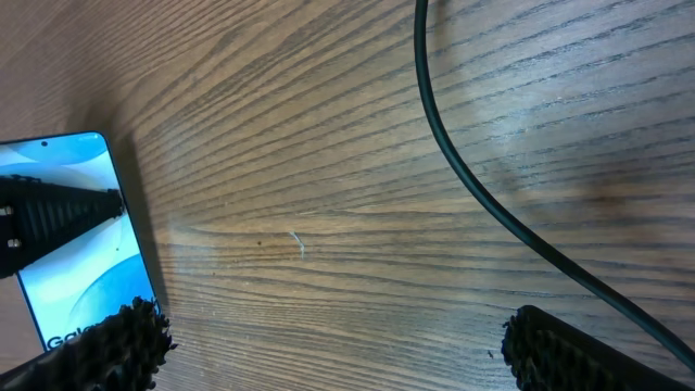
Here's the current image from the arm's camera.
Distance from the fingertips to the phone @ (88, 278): 24.7 cm.
